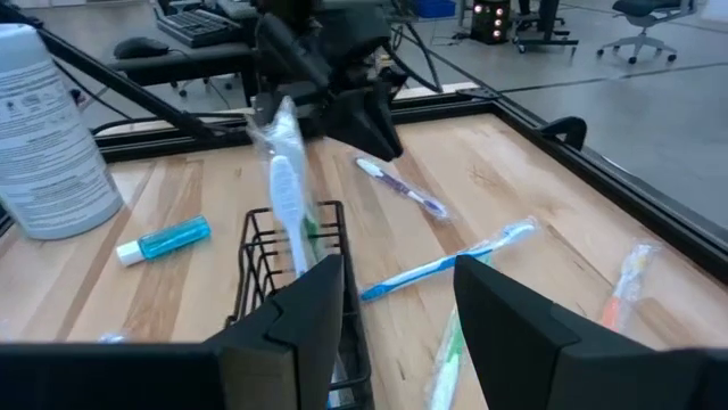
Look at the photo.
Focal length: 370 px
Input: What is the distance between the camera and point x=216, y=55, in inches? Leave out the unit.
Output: 35.3
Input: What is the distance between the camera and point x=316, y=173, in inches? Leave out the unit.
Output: 20.7
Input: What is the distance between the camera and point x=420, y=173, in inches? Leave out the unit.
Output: 20.3
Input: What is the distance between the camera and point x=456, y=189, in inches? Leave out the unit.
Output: 18.8
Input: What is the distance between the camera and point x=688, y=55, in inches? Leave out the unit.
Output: 143.2
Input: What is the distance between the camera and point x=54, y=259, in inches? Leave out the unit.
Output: 15.7
